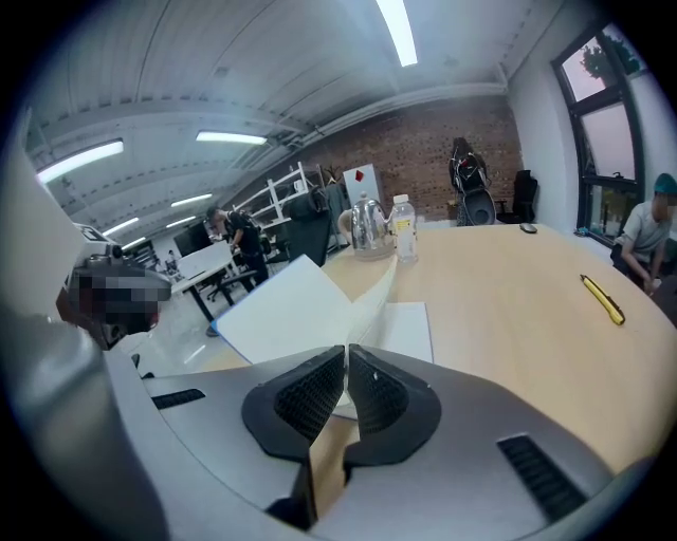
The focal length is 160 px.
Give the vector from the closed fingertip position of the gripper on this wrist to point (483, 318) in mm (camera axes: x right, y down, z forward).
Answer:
(233, 27, 96)

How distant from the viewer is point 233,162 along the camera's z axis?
9.623 ft

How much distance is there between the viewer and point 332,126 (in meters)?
2.456

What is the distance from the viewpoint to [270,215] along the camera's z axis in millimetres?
3745

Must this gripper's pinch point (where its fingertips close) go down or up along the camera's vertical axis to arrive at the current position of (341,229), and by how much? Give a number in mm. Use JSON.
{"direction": "up", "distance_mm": 214}

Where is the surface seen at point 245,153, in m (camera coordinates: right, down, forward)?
(-2.213, -2.603, 2.796)

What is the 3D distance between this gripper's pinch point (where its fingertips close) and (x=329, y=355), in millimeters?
14

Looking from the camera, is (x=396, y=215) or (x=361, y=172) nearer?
(x=396, y=215)

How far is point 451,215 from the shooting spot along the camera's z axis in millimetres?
2524

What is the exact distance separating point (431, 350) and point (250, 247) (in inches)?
109.91

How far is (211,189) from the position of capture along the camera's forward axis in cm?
372.6

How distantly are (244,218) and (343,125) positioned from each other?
251.6 cm

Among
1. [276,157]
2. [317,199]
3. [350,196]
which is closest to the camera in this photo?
[317,199]

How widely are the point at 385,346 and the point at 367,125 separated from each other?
143.76 inches

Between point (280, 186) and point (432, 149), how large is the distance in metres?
3.240

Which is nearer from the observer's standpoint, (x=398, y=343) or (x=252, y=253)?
(x=398, y=343)

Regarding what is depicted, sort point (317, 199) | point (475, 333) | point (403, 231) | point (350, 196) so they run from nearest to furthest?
point (475, 333) < point (403, 231) < point (317, 199) < point (350, 196)

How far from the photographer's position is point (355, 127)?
2.533 m

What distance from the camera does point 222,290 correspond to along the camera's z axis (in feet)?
5.872

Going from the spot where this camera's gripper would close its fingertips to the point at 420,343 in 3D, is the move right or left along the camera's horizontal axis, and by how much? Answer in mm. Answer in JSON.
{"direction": "right", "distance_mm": 116}

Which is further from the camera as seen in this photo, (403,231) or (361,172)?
(361,172)

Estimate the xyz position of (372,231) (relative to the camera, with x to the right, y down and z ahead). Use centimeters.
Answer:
(9.8, -12.7, 53.2)

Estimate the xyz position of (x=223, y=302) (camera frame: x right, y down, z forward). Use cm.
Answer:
(-212.3, 59.8, 239.4)

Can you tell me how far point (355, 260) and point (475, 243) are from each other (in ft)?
1.439

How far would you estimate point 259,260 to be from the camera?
8.170 ft

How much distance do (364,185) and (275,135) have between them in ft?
7.533

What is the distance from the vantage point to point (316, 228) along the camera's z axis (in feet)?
2.509
